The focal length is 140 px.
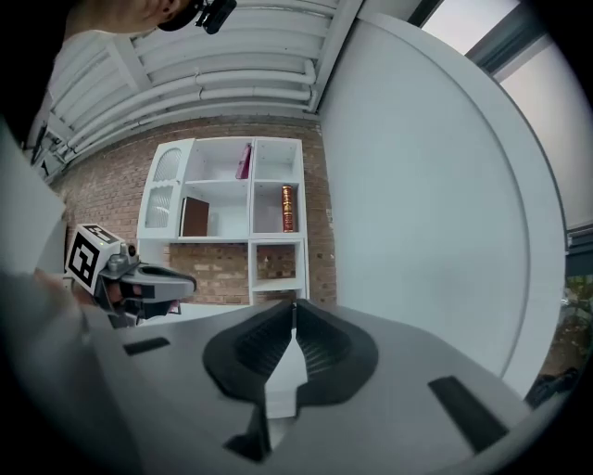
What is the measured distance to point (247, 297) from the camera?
923 mm

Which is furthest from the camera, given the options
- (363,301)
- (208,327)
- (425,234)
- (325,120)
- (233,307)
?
(325,120)

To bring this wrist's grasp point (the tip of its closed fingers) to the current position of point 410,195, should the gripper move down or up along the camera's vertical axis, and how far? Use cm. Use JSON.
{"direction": "up", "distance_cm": 20.1}

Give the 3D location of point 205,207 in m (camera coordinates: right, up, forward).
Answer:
(-0.557, 0.162, 0.758)

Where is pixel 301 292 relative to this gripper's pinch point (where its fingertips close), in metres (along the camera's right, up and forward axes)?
(0.033, -0.259, 0.605)

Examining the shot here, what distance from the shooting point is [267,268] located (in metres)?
0.975

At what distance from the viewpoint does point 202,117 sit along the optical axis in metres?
1.039

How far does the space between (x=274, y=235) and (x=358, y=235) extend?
0.484 metres

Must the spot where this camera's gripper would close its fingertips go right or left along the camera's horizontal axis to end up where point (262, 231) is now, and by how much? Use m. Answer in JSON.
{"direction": "left", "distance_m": 0.224}

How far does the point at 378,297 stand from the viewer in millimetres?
608

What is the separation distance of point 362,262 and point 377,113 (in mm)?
805

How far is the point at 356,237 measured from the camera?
0.812m

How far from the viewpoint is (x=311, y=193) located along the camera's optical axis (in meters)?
1.120

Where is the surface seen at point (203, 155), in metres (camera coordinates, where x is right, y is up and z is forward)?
(-0.680, 0.573, 0.833)

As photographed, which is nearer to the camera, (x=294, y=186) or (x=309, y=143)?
(x=294, y=186)

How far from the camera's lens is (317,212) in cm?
110.4

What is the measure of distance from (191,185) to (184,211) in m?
0.177

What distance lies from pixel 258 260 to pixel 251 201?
0.442 metres

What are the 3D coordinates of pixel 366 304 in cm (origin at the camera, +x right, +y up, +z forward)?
(39.3, -39.9, 69.3)

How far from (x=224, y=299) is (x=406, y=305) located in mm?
1075

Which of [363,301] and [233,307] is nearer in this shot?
[363,301]

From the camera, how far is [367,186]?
69.0 centimetres

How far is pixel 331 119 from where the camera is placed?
1.007m

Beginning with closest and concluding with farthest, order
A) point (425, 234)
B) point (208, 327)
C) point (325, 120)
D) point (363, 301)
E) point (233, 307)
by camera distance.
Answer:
point (208, 327) → point (425, 234) → point (363, 301) → point (233, 307) → point (325, 120)

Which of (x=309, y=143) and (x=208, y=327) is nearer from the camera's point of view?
(x=208, y=327)

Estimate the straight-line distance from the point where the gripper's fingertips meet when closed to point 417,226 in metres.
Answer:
0.554

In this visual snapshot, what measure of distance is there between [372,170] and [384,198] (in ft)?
0.599
